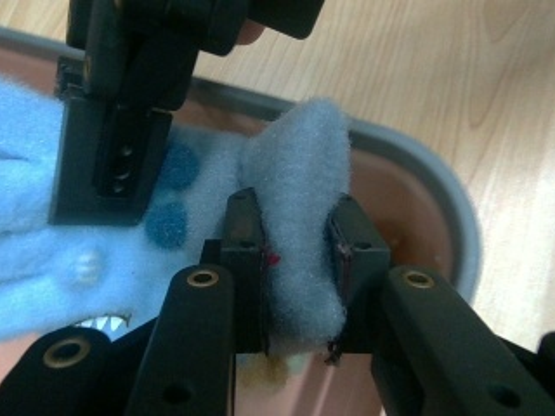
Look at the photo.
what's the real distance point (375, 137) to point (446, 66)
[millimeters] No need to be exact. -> Roughly 139 mm
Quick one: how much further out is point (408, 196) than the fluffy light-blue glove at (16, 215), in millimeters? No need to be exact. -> Roughly 36 mm
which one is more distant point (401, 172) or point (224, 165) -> Point (401, 172)
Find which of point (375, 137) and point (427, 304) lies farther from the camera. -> Point (375, 137)
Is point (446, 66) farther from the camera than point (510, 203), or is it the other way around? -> Point (446, 66)
